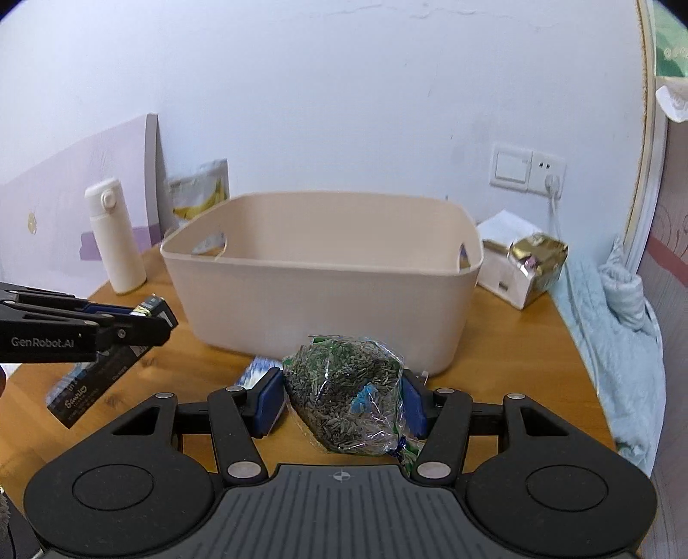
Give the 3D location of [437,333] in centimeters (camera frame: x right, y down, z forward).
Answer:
(7.5, 2.4, 24.3)

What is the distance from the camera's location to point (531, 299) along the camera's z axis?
37.7 centimetres

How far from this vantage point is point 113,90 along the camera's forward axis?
1.909 feet

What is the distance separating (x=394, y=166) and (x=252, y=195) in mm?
338

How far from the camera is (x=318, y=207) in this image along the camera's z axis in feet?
1.342

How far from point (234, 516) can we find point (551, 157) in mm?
743

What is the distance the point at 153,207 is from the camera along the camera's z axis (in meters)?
0.699

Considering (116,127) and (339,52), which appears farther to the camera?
(116,127)

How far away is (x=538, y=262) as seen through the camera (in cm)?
35.4

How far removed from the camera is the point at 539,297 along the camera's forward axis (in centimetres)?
39.6

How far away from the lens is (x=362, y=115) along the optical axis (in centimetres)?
56.9

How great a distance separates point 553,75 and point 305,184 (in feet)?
1.986

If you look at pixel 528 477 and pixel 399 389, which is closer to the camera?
pixel 528 477

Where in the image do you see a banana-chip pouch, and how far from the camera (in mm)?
(200,198), 502 mm

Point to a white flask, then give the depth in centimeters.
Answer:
(116, 241), 39.3 centimeters

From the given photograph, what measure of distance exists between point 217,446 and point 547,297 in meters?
0.466

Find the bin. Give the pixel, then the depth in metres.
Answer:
(318, 301), 0.241 metres

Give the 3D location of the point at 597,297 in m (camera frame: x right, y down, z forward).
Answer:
(0.429, -0.009, 0.415)

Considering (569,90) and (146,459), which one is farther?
(569,90)

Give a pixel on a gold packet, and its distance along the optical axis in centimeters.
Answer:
(523, 267), 35.5 centimeters

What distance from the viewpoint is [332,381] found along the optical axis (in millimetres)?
123
